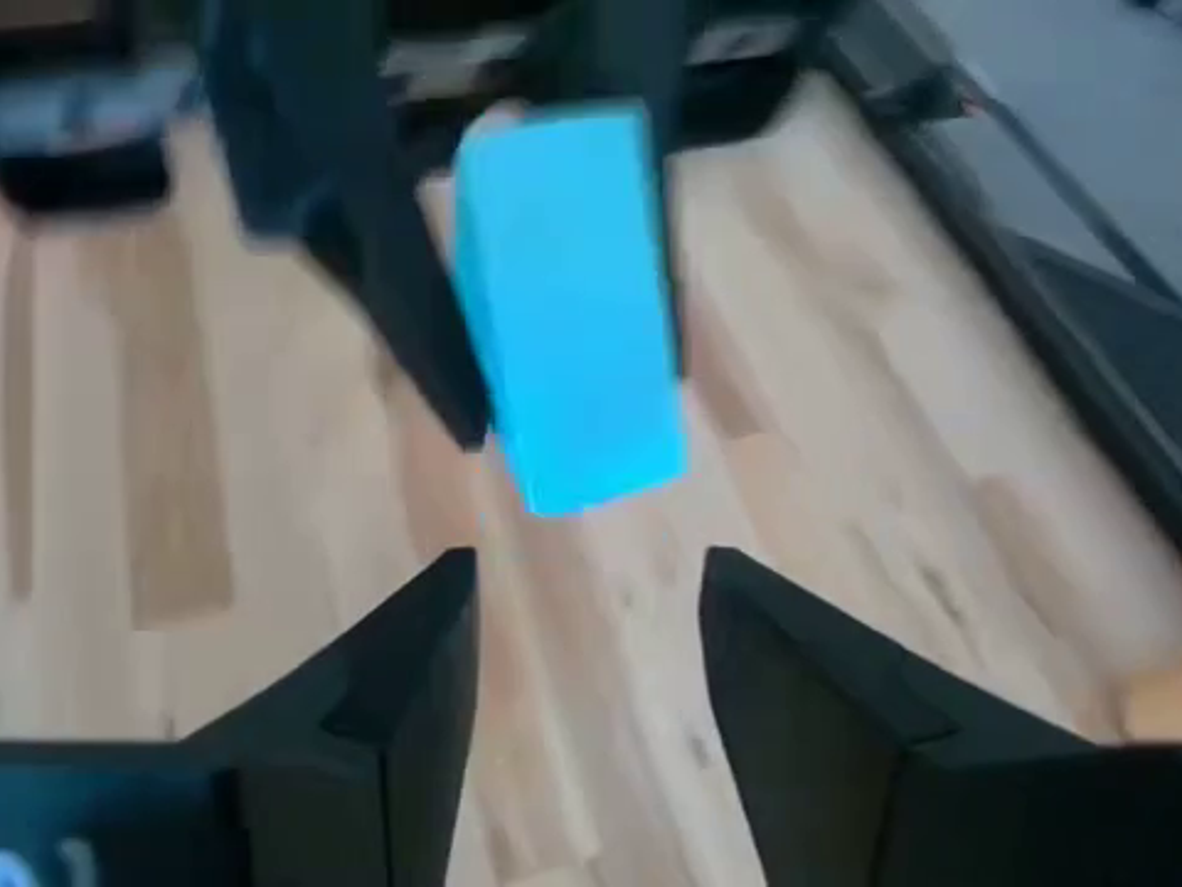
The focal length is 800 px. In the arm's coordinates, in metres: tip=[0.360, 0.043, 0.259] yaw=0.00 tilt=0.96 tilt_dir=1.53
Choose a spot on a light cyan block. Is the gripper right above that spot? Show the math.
Light cyan block: pixel (562, 284)
Where the gripper would land: (506, 855)
Offset right in the picture ≈ -0.006 m, after correcting for the viewing angle (in raw pixels, the point is right of the landing spot)
Offset up in the picture ≈ 0.040 m
Picture right, in the arm's axes = (cos(yaw), sin(yaw)) = (cos(0.00), sin(0.00)) = (1.000, 0.000)
Picture up, in the arm's axes = (-sin(yaw), cos(yaw)) = (0.000, 1.000)
Move = offset right × picture right + offset up × picture up = -0.006 × (1.000, 0.000) + 0.040 × (0.000, 1.000) = (-0.006, 0.040) m
New position = tip + move = (0.360, 0.043) + (-0.006, 0.040) = (0.354, 0.083) m
Distance to move = √((-0.006)² + 0.040²) = 0.040 m
Lined up (within 0.02 m)? 0.040 ≥ 0.02, so no
